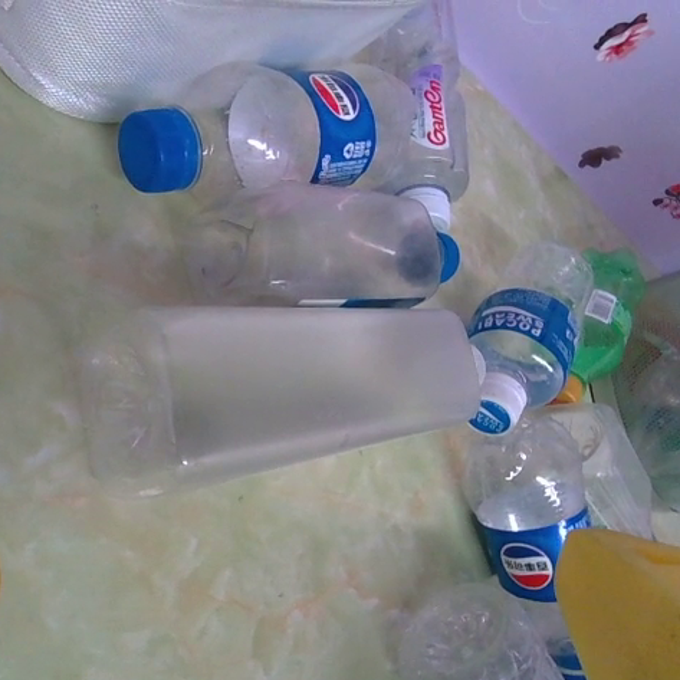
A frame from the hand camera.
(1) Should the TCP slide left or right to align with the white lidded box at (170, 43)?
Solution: left
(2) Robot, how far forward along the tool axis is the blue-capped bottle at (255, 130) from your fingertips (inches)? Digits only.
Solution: 7
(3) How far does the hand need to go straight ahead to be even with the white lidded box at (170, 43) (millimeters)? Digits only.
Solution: 172
